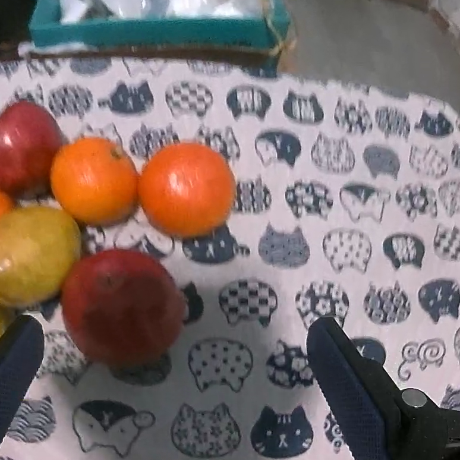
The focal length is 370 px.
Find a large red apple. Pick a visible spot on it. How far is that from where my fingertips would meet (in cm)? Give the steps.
Where the fingertips would meet: at (179, 325), depth ~ 12.9 cm
Large red apple: at (124, 307), depth ~ 18.5 cm
Forward = object depth - fingertip depth = 18.5 - 12.9 = 5.6 cm
Right of the fingertips ~ -2.8 cm
Down from the fingertips ~ 0.7 cm
Distance = sqrt(forward**2 + right**2 + down**2) = sqrt(5.6**2 + (-2.8)**2 + 0.7**2) = 6.3 cm
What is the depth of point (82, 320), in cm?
18.9
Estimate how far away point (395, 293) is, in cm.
24.3
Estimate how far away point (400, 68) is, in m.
0.974
